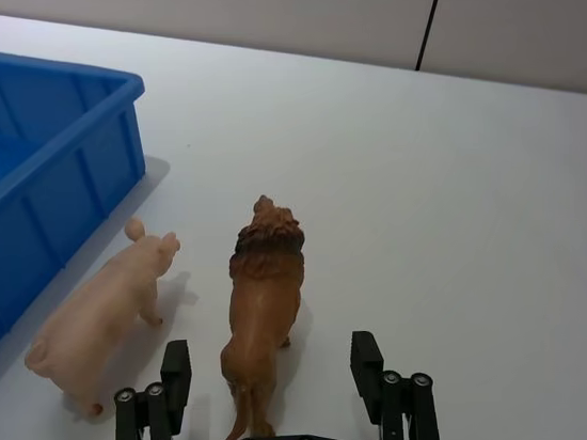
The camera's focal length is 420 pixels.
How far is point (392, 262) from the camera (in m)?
0.261
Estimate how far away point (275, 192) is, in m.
0.309
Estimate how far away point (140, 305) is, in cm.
19.6
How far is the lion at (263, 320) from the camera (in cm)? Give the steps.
Real size ~ 2.8 cm
Opposite edges: (229, 317), (294, 324)
Size in pixels = sqrt((294 - 229)**2 + (324 - 317)**2) = 65 px
Depth = focal length * real size / size in pixels = 420 * 2.8 / 65 = 18.1 cm
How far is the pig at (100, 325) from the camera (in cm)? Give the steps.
Real size ~ 8.4 cm
Opposite edges: (58, 388), (161, 236)
Size in pixels = sqrt((161 - 58)**2 + (388 - 236)**2) = 184 px
Depth = focal length * real size / size in pixels = 420 * 8.4 / 184 = 19.2 cm
